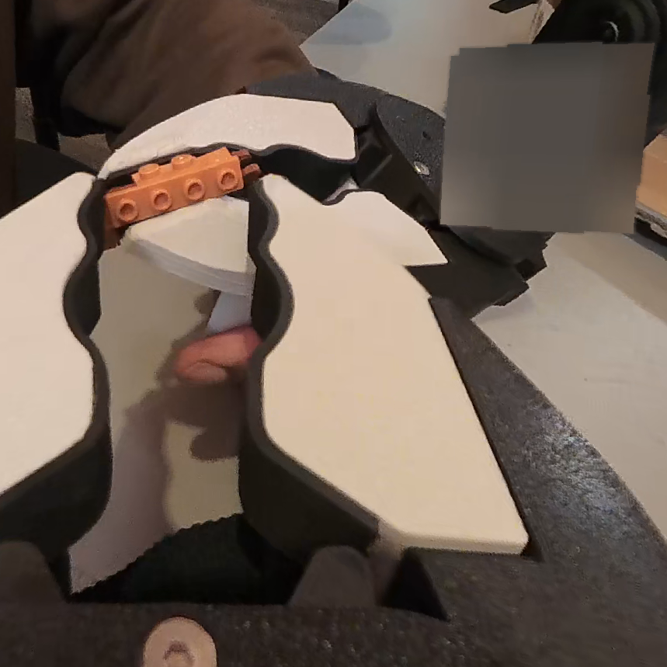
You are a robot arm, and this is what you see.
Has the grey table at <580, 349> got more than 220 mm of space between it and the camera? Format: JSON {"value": true}
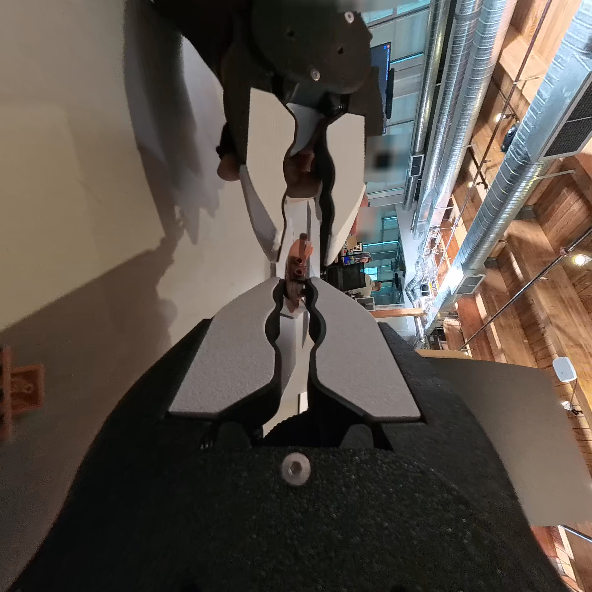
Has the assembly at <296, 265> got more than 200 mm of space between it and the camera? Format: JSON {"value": false}
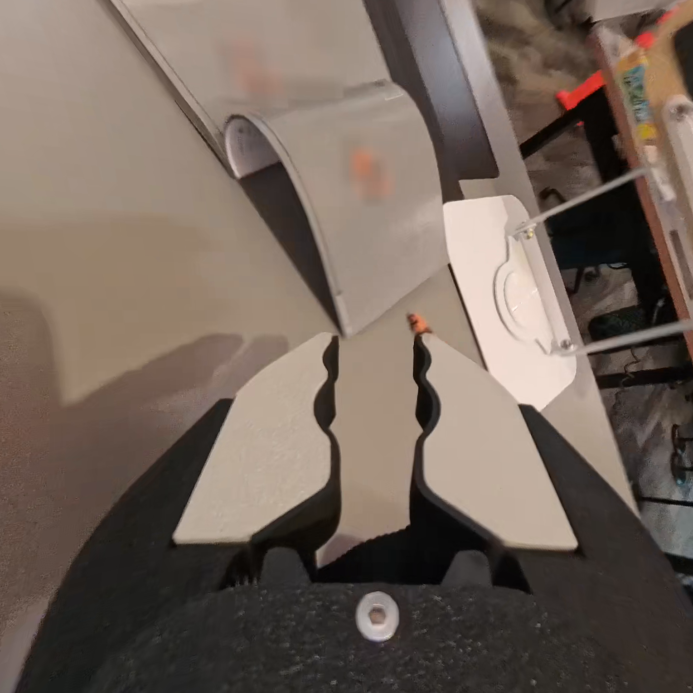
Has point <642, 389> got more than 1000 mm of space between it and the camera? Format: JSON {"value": true}
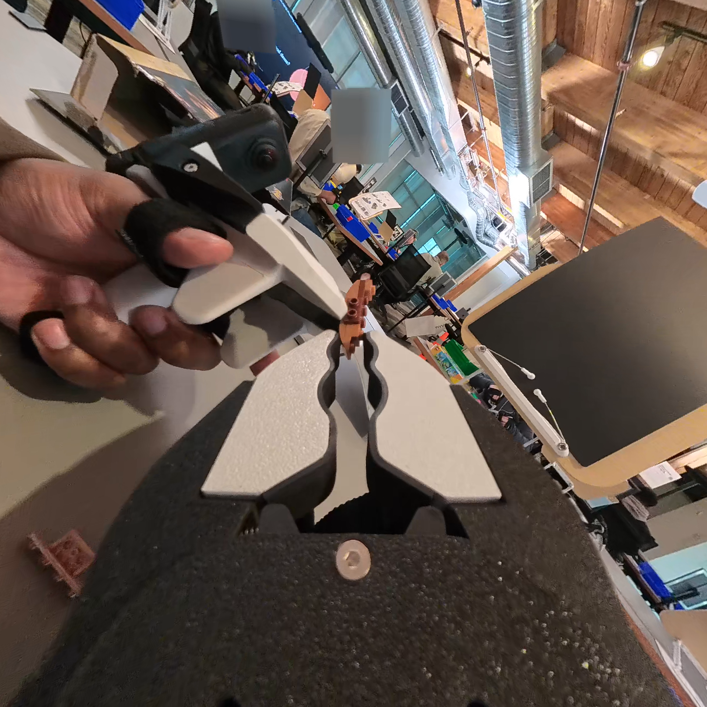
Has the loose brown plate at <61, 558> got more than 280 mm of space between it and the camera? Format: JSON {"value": false}
